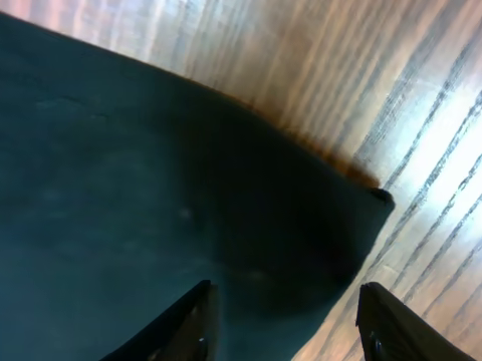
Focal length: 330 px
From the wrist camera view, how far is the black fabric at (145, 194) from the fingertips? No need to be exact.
approximately 2 inches
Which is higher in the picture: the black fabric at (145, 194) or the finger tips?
the black fabric at (145, 194)
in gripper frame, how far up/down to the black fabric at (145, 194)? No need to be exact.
up: 1 inch
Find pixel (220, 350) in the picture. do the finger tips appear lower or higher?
higher
